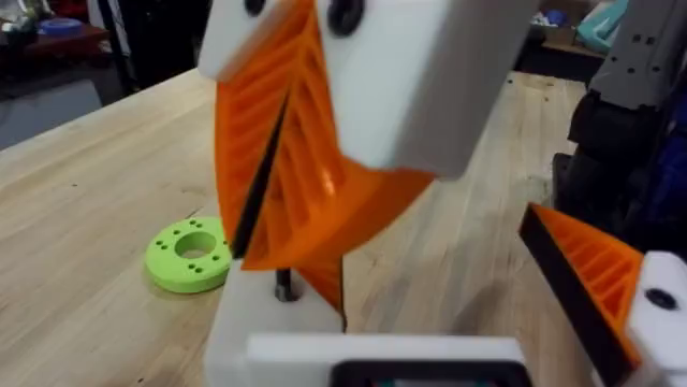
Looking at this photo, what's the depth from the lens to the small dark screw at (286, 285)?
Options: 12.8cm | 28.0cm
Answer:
12.8cm
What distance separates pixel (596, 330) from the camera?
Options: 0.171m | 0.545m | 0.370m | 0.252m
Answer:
0.171m
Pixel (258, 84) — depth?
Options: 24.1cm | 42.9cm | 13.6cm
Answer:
13.6cm
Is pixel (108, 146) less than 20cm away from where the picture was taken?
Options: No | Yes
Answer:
No
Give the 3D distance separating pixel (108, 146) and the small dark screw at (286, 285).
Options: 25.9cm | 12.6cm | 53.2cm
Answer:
53.2cm
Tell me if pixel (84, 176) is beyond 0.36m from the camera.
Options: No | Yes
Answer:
Yes
